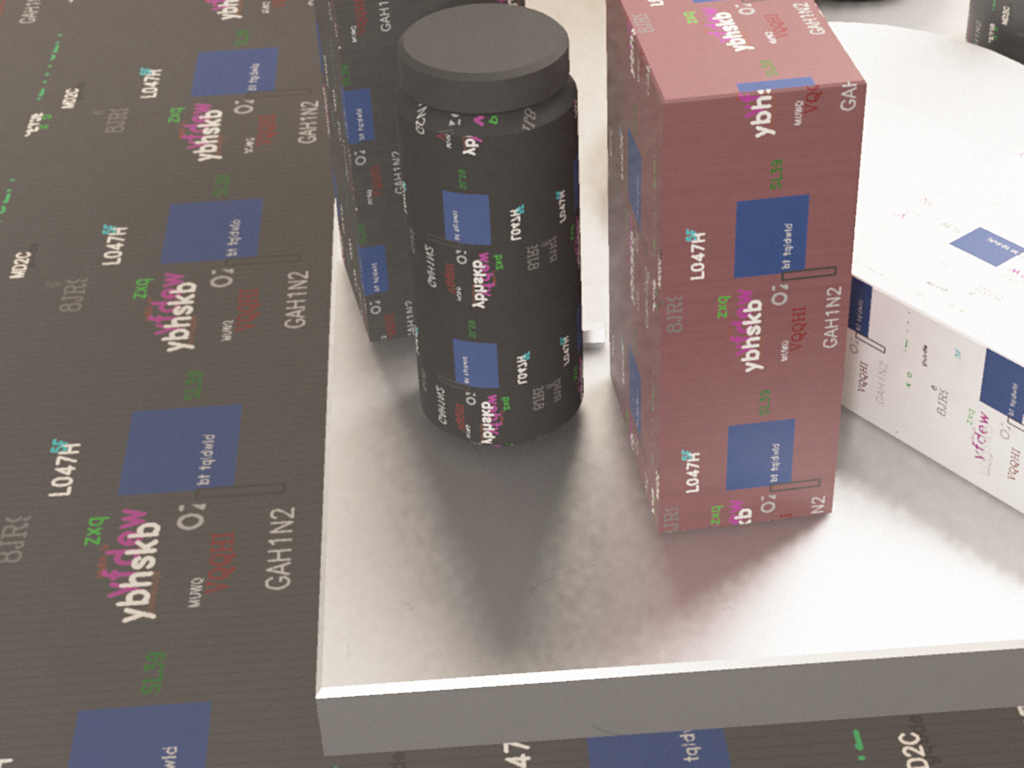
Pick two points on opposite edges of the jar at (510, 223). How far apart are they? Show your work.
Physical span ≈ 5.9 cm
Edge pixels: (405, 227), (580, 222)
Span in pixels = sqrt((580 - 405)^2 + (227 - 222)^2) = 175 px
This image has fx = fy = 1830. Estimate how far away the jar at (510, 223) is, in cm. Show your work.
Distance = focal length * physical span / span in pixels = 1830 * 5.9 / 175 = 61.7 cm
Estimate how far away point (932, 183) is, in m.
0.786
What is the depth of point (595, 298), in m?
0.732
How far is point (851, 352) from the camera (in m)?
0.651
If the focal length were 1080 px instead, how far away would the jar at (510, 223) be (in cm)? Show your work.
Distance = focal length * physical span / span in pixels = 1080 * 5.9 / 175 = 36.4 cm
